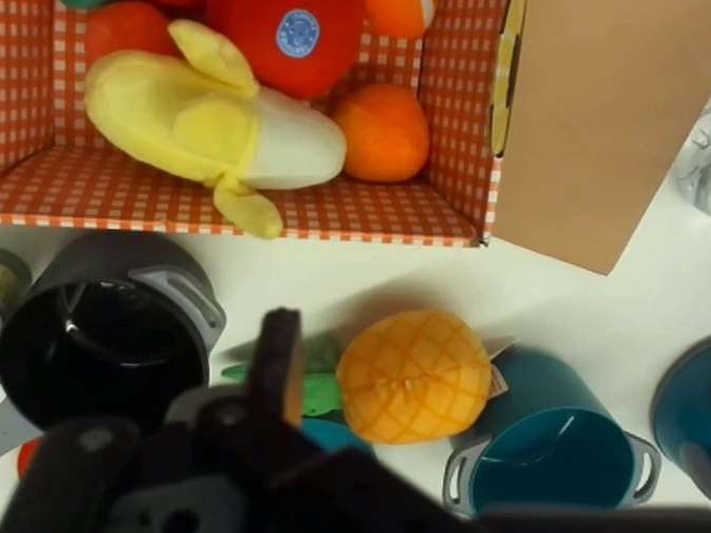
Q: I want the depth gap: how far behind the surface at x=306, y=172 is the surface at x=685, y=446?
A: roughly 7.7 in
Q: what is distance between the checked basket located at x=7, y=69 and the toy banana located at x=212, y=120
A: roughly 4.7 in
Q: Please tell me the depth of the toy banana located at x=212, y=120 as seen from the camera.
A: roughly 13.4 in
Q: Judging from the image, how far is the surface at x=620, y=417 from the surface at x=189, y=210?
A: roughly 15.5 in
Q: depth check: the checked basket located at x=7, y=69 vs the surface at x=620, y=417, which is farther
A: the surface at x=620, y=417
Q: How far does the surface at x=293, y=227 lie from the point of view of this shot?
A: roughly 14.8 in
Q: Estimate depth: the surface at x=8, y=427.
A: roughly 17.9 in
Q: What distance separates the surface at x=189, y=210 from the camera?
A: roughly 14.9 in
